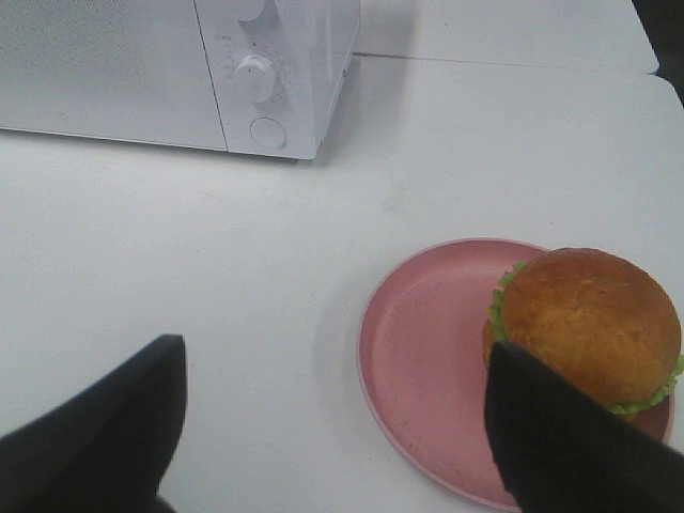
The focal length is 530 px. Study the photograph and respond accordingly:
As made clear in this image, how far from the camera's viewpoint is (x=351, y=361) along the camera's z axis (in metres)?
0.40

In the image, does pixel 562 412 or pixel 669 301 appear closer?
pixel 562 412

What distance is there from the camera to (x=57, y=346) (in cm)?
41.5

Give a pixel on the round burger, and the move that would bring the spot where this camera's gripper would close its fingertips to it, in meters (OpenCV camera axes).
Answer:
(589, 320), offset (0.137, 0.015, 0.179)

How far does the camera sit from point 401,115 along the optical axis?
23.83 inches

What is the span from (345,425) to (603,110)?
46.2cm

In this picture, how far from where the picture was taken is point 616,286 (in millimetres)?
310

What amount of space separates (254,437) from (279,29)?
31.6 centimetres

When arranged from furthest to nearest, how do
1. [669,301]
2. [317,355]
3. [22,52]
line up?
1. [22,52]
2. [317,355]
3. [669,301]

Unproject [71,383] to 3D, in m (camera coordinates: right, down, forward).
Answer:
(-0.198, 0.107, 0.394)

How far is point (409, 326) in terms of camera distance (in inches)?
15.89

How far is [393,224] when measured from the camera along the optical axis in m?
0.49

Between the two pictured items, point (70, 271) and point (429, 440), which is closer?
point (429, 440)

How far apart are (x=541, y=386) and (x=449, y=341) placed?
0.31 m

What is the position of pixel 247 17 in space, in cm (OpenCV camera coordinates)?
(-7.4, -17.2, 42.1)

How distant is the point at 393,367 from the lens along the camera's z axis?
381 millimetres

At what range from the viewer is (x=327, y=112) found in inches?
21.69

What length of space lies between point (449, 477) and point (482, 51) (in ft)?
1.78
